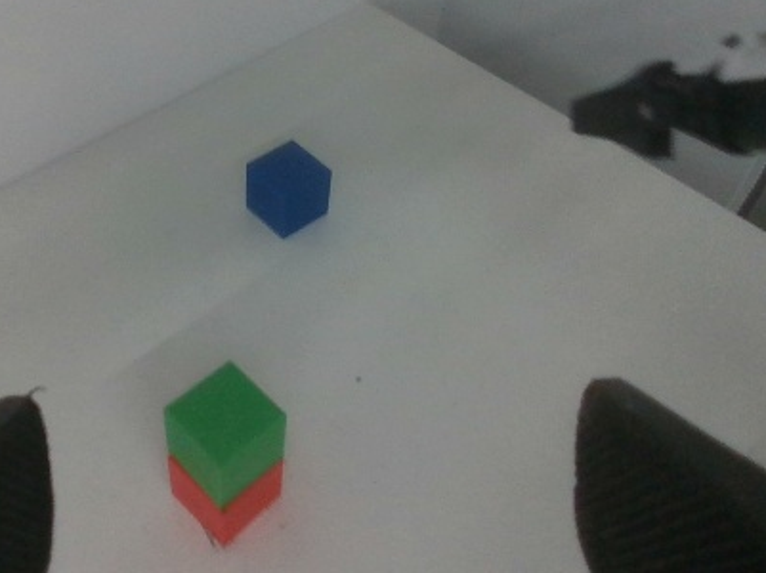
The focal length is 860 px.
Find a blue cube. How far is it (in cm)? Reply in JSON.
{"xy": [287, 172], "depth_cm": 70.8}
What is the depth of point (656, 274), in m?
0.709
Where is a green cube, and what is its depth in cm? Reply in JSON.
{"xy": [222, 419], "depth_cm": 47.8}
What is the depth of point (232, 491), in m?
0.497
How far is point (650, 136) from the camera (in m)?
0.475
